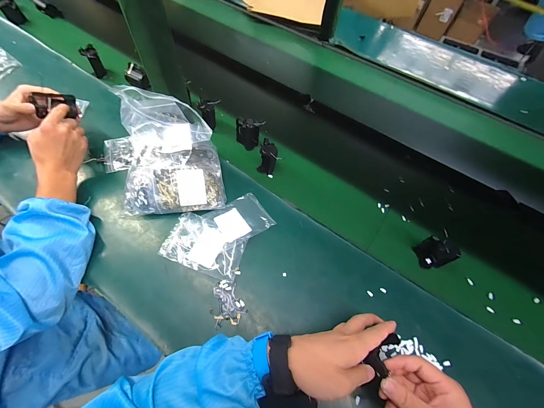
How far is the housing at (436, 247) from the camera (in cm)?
45.1
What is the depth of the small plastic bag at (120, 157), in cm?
56.1
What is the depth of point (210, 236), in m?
0.468
